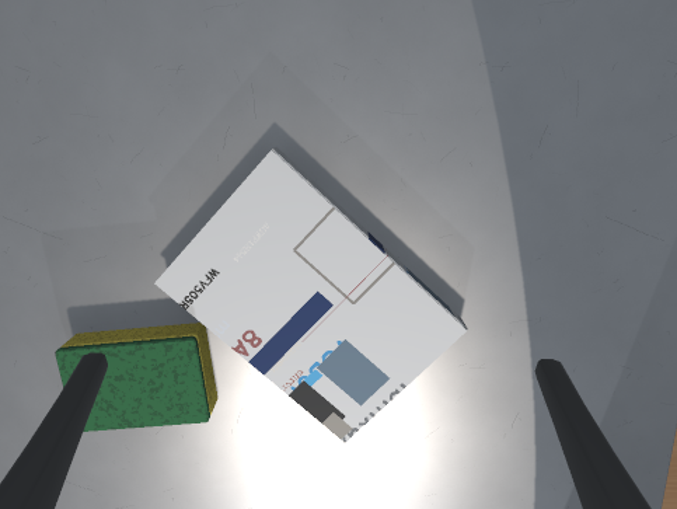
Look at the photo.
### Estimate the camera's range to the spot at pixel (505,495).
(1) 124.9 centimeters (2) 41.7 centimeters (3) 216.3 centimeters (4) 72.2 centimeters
2

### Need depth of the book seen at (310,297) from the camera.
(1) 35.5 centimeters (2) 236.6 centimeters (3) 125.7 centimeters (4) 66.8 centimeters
1

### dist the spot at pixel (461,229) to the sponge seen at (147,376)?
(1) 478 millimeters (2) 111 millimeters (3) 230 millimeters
3

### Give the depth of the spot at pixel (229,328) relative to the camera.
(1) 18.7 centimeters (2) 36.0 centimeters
2

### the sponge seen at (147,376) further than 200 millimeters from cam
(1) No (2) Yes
2

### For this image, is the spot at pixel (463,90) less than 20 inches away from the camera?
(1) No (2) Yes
2

